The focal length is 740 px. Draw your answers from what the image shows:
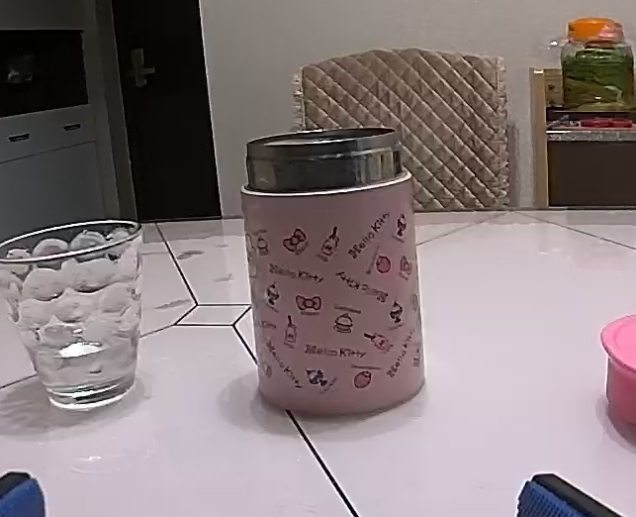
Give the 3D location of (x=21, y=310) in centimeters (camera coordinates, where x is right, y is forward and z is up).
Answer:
(-15.6, 36.3, -2.6)

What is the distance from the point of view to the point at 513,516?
10.01 inches

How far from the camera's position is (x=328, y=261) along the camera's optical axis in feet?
1.090

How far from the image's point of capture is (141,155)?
11.327 feet

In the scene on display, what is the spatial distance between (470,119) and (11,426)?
1.222m

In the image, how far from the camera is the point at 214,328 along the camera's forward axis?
0.496 metres

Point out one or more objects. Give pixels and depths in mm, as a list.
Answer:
- uncapped bottle [333, 274]: 334 mm

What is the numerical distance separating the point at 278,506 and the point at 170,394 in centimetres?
13.3

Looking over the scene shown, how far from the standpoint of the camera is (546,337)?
430 millimetres

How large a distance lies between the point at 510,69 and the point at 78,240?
1.272 meters

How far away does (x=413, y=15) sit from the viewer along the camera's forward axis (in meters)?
1.526

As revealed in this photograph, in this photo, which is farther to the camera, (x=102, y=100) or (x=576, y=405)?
(x=102, y=100)

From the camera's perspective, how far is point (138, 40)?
332.7 centimetres

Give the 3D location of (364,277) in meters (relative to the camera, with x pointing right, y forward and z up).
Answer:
(0.021, 0.336, -0.009)

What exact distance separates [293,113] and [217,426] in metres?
1.369

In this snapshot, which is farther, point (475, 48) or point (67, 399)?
point (475, 48)

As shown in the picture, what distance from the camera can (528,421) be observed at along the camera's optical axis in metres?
0.326

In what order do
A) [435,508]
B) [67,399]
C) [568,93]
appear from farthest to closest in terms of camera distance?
[568,93]
[67,399]
[435,508]
